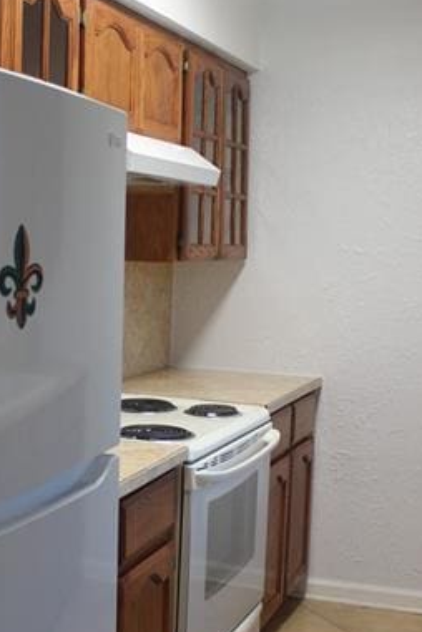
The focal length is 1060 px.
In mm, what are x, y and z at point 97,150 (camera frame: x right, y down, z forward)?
(-173, -251, 1606)

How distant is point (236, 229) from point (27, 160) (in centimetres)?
277

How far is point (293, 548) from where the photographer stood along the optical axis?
393cm

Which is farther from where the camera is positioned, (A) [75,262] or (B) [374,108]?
(B) [374,108]

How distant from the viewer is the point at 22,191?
1.38 meters

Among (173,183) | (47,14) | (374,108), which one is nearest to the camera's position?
(47,14)

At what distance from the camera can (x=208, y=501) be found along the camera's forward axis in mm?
2778

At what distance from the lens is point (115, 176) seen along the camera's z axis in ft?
5.57

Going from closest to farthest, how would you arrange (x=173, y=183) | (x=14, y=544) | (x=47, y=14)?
(x=14, y=544), (x=47, y=14), (x=173, y=183)

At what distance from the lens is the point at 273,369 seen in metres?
4.25

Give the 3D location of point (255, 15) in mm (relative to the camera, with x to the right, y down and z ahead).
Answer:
(166, -1150, 4123)

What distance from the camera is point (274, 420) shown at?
11.9 ft

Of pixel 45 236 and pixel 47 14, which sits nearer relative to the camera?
pixel 45 236

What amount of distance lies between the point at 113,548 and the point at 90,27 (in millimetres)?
1499

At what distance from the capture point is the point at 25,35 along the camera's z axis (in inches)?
95.1

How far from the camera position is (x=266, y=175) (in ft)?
13.9

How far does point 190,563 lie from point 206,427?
1.46 ft

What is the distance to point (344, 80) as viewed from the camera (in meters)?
4.12

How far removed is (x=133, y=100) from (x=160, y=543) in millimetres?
1272

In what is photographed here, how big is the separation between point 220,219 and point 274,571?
1.28 m

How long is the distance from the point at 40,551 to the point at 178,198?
2.21 m

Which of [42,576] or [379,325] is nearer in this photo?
[42,576]

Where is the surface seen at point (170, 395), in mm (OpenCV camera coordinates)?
(-140, 274, 3614)
